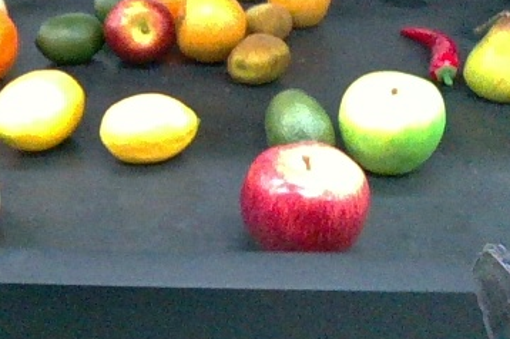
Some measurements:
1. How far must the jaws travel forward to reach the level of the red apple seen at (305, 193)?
21.1 cm
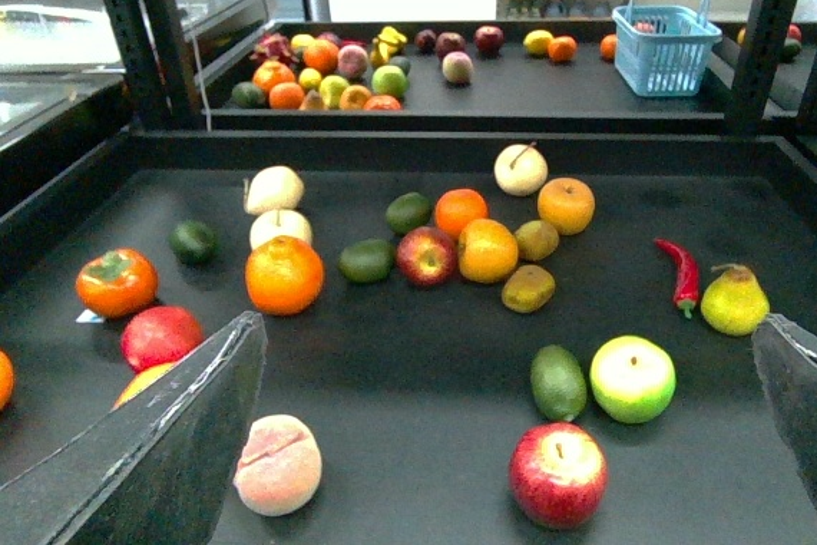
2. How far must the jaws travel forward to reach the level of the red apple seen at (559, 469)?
22.1 cm
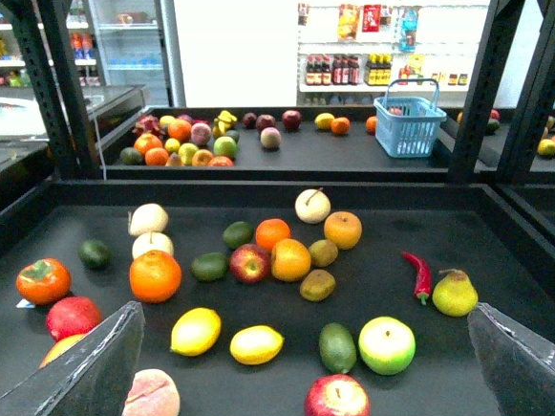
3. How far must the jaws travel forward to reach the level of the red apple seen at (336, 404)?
22.5 cm
